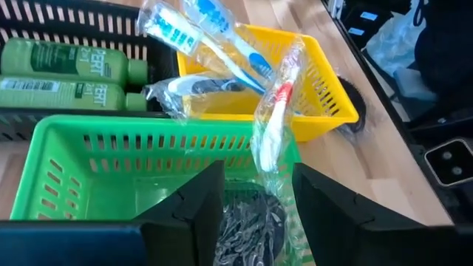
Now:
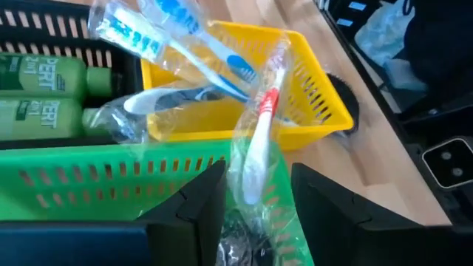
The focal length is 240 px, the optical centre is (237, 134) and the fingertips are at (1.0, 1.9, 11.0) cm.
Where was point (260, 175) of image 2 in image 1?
[277, 146]
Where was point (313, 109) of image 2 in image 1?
[323, 106]
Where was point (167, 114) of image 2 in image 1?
[200, 97]
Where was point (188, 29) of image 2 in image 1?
[220, 28]
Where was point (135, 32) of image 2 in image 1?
[175, 29]
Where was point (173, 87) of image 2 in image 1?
[205, 76]
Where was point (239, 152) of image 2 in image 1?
[258, 131]
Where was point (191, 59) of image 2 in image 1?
[219, 54]
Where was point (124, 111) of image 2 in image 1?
[168, 91]
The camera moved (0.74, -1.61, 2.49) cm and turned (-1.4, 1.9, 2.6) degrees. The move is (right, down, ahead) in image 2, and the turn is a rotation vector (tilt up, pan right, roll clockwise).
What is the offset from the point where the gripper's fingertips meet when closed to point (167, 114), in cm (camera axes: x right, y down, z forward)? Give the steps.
In image 1: (200, 97)
Lens distortion: small
Corrected for the turn = (200, 97) rotated by (1.4, -1.9, -2.6) degrees = (190, 93)
Disparity in x = 190 - 167 = 23 px
Pixels from centre = 190 - 237 = -47 px
Depth = (focal length · move right - pixels from centre · move ahead) / disparity = (240 · 0.74 - (-47) · 2.49) / 23 = (177.6 - (-117.03)) / 23 = 294.63 / 23 = 12.8 cm
Right of the camera = (x - centre x) · depth / focal length = (167 - 237) · 12.8 / 240 = -3.7 cm
Down from the camera = (y - centre y) · depth / focal length = (114 - 134) · 12.8 / 240 = -1.1 cm
From the fingertips = (right, down, depth) - fingertips = (-3.7, -1.1, 12.8) - (1.0, 1.9, 11.0) = (-4.7, -3.0, 1.8) cm
Between the fingers? no
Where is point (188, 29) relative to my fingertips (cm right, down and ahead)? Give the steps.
In image 1: (220, 28)
Lens distortion: small
Corrected for the turn = (220, 28) rotated by (1.4, -1.9, -2.6) degrees = (207, 22)
Disparity in x = 207 - 188 = 19 px
Pixels from centre = 207 - 237 = -30 px
Depth = (focal length · move right - pixels from centre · move ahead) / disparity = (240 · 0.74 - (-30) · 2.49) / 19 = (177.6 - (-74.7)) / 19 = 252.3 / 19 = 13.3 cm
Right of the camera = (x - centre x) · depth / focal length = (188 - 237) · 13.3 / 240 = -2.7 cm
Down from the camera = (y - centre y) · depth / focal length = (29 - 134) · 13.3 / 240 = -5.8 cm
From the fingertips = (right, down, depth) - fingertips = (-2.7, -5.8, 13.3) - (1.0, 1.9, 11.0) = (-3.7, -7.7, 2.3) cm
Between the fingers? no
